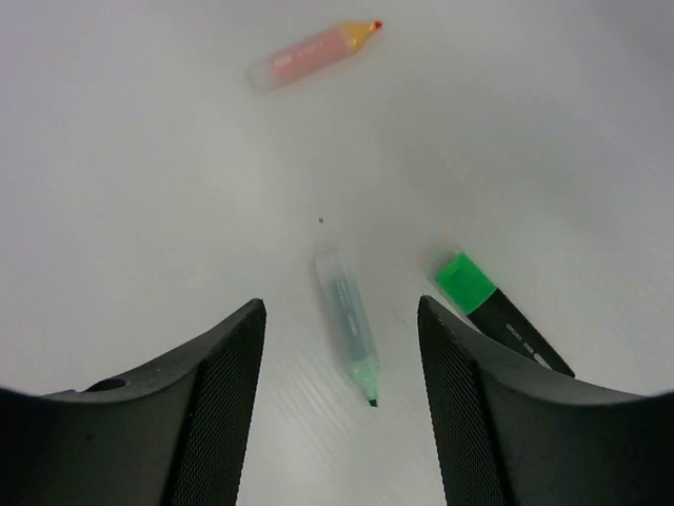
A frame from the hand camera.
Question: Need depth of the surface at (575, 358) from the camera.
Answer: 265 millimeters

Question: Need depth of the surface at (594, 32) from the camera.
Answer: 293 millimeters

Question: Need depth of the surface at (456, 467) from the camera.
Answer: 97 millimeters

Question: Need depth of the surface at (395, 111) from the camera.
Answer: 298 millimeters

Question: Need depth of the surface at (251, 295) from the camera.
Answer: 290 millimeters

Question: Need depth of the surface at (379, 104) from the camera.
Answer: 299 millimeters

